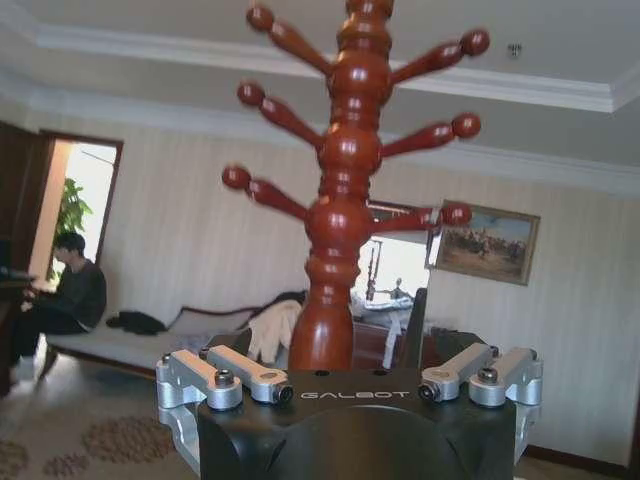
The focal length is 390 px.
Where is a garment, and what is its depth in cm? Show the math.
Location: (78, 297)
Opposite edges: (66, 312), (90, 261)
Size in the image = sqrt((90 - 66)^2 + (312 - 261)^2) = 56 px
Physical size: about 42.9 cm
Distance = focal length * physical size / size in the image = 390 * 42.9 / 56 = 298.8 cm
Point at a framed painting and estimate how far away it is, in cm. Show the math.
Location: (492, 249)
Opposite edges: (442, 234), (533, 251)
Size in the image = sqrt((533 - 442)^2 + (251 - 234)^2) = 93 px
Physical size: about 79.6 cm
Distance = focal length * physical size / size in the image = 390 * 79.6 / 93 = 333.8 cm
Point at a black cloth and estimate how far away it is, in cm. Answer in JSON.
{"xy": [38, 320], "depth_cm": 286.5}
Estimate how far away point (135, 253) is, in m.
3.845
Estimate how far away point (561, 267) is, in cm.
334.1
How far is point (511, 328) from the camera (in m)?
3.362
